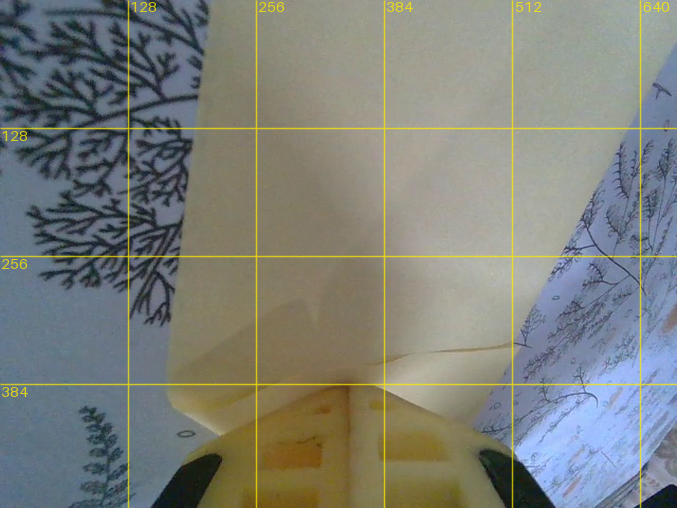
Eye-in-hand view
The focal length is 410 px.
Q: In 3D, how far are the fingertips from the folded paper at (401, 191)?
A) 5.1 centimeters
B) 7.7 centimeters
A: A
